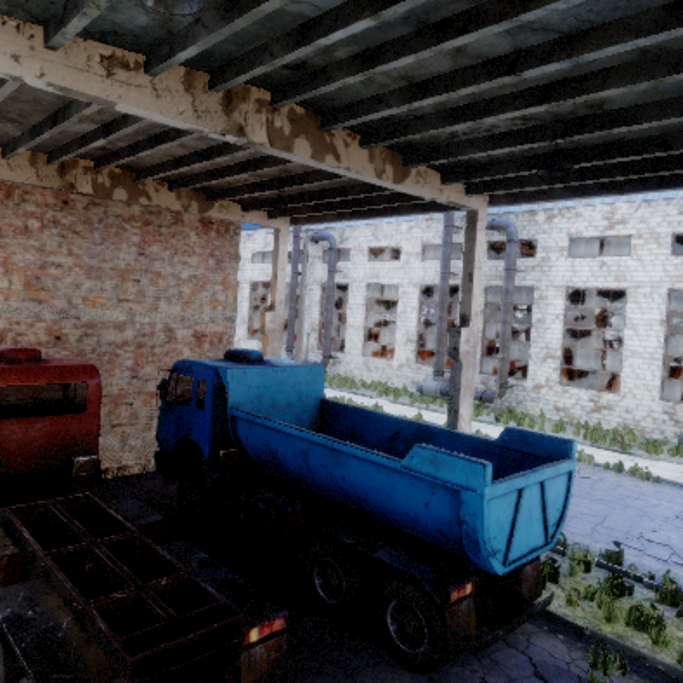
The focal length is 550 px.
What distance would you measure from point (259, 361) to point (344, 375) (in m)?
27.7

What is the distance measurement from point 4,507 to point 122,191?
27.3ft

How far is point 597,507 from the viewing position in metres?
16.8

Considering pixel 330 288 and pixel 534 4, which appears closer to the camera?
pixel 534 4

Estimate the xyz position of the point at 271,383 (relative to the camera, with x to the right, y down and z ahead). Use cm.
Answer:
(-160, 91, 1220)

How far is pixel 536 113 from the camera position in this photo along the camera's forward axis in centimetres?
866

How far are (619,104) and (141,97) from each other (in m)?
6.64

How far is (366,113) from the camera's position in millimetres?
8510

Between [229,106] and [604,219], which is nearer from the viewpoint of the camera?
[229,106]

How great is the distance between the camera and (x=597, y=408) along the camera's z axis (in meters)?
29.2

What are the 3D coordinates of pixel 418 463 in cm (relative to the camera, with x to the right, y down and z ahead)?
(104, 171, 813)

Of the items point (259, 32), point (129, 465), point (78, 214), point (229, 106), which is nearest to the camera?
point (259, 32)

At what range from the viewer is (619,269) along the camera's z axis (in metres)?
28.4

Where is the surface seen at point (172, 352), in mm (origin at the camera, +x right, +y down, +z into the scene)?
(-5094, 312, 16124)

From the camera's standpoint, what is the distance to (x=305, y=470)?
10119 mm

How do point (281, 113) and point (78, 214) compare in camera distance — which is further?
point (78, 214)

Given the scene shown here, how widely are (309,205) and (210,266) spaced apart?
363cm

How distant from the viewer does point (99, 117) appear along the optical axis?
962 cm

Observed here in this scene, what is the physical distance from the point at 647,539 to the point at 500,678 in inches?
300

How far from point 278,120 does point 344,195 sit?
5.21 m

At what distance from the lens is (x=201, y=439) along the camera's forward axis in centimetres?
1193

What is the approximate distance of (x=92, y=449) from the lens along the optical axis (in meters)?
10.8

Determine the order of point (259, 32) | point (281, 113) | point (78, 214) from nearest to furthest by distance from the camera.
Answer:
point (259, 32), point (281, 113), point (78, 214)
